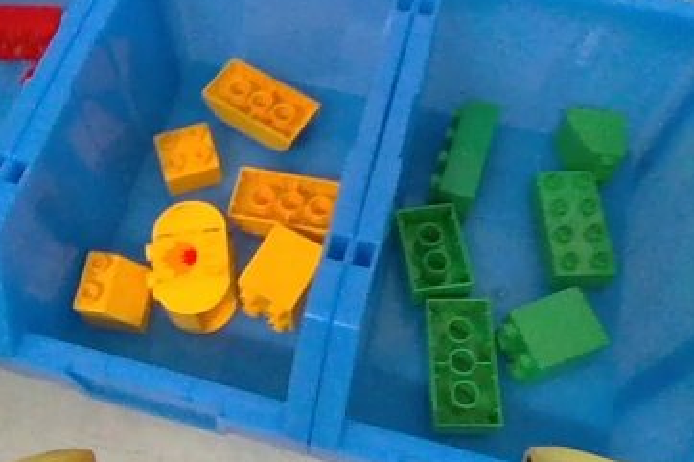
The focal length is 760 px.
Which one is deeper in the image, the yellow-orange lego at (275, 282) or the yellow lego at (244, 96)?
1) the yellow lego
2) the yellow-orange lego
1)
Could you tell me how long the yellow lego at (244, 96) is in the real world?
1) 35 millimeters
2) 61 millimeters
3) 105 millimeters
2)
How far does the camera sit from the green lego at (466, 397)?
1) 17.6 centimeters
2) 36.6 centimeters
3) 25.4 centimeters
2)
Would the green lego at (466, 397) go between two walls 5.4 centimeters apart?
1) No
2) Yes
2)
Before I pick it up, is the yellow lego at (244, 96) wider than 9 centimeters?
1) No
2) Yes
1)
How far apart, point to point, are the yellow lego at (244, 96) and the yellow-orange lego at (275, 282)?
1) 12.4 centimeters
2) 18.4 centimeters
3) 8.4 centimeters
1)
